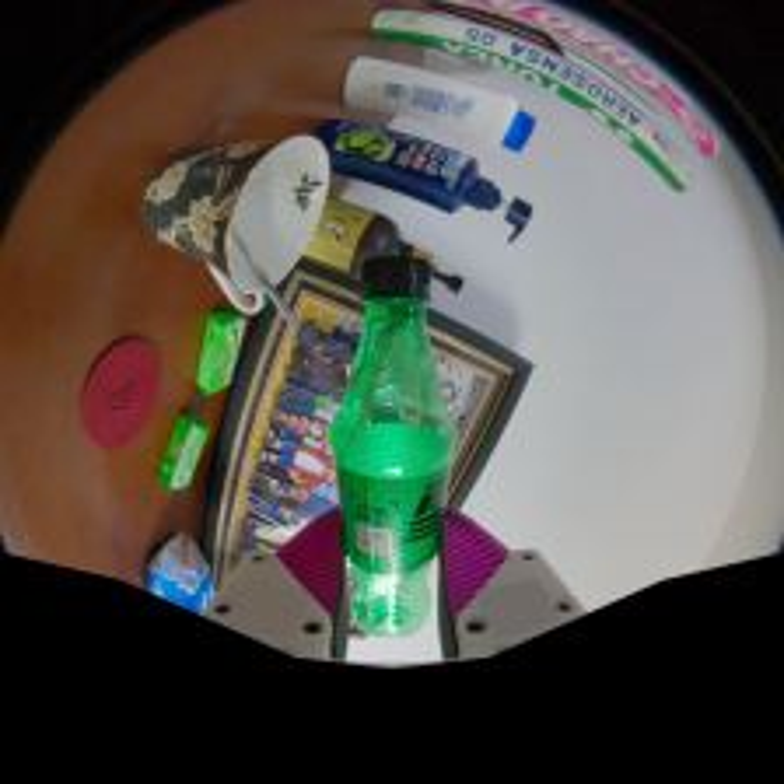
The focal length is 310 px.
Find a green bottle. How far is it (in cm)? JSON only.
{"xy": [393, 432], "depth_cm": 10.3}
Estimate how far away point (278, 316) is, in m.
0.34
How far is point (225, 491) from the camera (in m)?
0.37
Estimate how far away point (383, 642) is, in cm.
57.5
